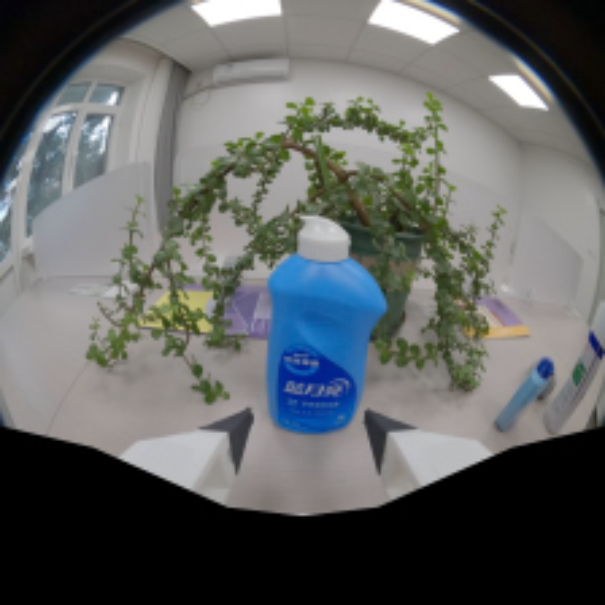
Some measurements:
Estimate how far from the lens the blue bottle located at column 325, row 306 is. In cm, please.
approx. 14cm

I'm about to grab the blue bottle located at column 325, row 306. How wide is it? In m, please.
approx. 0.07m

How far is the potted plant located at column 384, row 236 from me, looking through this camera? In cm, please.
approx. 21cm

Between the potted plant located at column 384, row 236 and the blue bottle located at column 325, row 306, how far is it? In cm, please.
approx. 11cm

